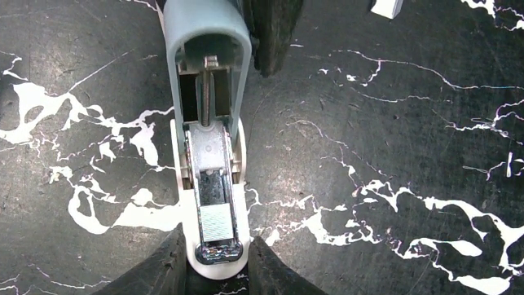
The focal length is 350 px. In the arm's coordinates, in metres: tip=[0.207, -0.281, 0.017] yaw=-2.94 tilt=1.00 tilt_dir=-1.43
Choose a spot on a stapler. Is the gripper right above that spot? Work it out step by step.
Stapler: at (213, 187)
Where the gripper would land: (216, 240)
Offset right in the image ≈ -0.003 m
Offset up in the image ≈ 0.020 m
Image right, in the arm's axes = (cos(yaw), sin(yaw)) = (cos(-2.94), sin(-2.94)) = (-0.980, -0.200)
Image up, in the arm's axes = (-sin(yaw), cos(yaw)) = (0.200, -0.980)
Move = offset right * image right + offset up * image up = -0.003 * (-0.980, -0.200) + 0.020 * (0.200, -0.980) = (0.007, -0.019) m
Target = tip + move = (0.207, -0.281) + (0.007, -0.019) = (0.214, -0.300) m
Distance to move = sqrt(0.007^2 + (-0.019)^2) = 0.02025 m
Lined up (within 0.02 m)? 0.02025 >= 0.02, so no
